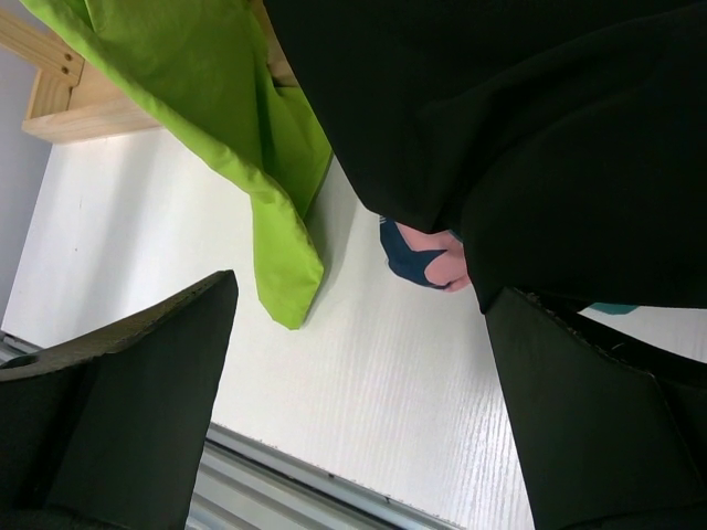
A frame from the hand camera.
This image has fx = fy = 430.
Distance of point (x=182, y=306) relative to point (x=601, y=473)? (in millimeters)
100 millimeters

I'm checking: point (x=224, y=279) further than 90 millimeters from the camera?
Yes

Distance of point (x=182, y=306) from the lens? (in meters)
0.109 meters

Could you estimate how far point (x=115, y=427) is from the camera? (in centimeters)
8.1 centimeters

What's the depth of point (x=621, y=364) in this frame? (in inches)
3.0 inches

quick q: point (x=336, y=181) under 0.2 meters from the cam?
No

